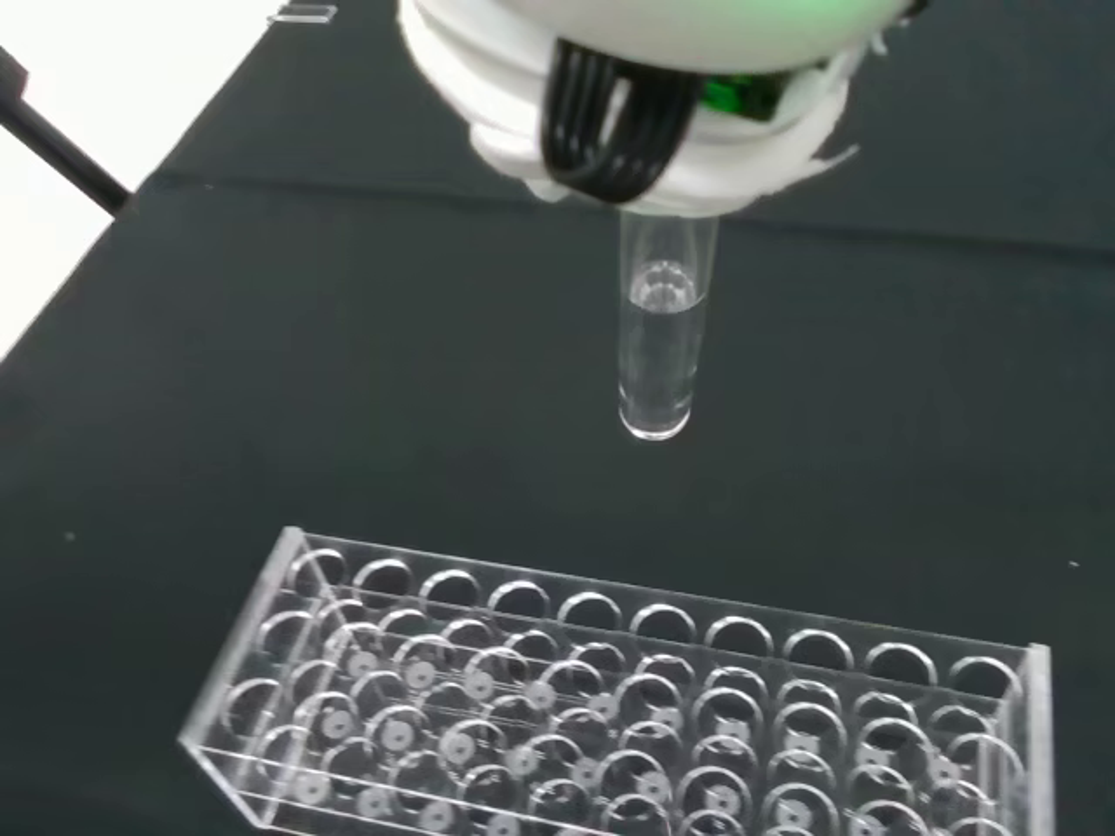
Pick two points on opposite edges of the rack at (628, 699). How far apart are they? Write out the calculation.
Physical size ≈ 25.8 cm
Opposite edges: (215, 668), (1053, 801)
Size in the image = √((1053 − 215)² + (801 − 668)²) = 848 px
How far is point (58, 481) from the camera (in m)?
0.493
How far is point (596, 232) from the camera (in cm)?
57.2
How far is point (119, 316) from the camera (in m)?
0.564
